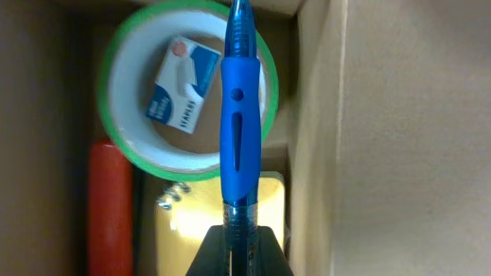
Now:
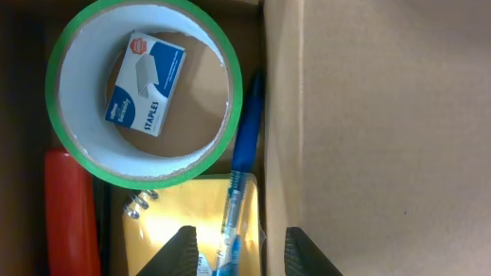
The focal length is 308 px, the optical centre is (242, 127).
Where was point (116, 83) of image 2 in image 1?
[158, 83]
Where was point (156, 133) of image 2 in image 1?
[191, 131]
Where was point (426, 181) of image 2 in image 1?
[452, 183]
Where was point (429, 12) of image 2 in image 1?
[460, 28]
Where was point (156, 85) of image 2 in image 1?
[194, 86]
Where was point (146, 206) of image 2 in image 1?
[178, 199]
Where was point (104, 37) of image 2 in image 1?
[151, 39]
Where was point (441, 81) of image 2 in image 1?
[469, 91]
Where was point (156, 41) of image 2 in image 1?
[196, 45]
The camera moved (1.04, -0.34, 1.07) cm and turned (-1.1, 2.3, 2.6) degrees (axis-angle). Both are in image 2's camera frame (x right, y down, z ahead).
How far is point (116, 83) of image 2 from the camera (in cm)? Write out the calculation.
In image 1: (158, 83)
Lens distortion: small
Without the rotation = (158, 83) rotated by (1.1, -2.3, -2.6) degrees = (142, 81)
Disparity in x = 142 - 116 = 26 px
Pixels from centre = 142 - 242 = -100 px
Depth = (focal length * move right - pixels from centre * move ahead) / disparity = (308 * 1.04 - (-100) * 1.07) / 26 = (320.32 - (-107)) / 26 = 427.32 / 26 = 16.4 cm
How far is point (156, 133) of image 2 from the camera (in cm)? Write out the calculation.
In image 1: (191, 131)
Lens distortion: small
Without the rotation = (191, 131) rotated by (1.1, -2.3, -2.6) degrees = (178, 128)
Disparity in x = 178 - 156 = 22 px
Pixels from centre = 178 - 242 = -64 px
Depth = (focal length * move right - pixels from centre * move ahead) / disparity = (308 * 1.04 - (-64) * 1.07) / 22 = (320.32 - (-68.48)) / 22 = 388.8 / 22 = 17.7 cm
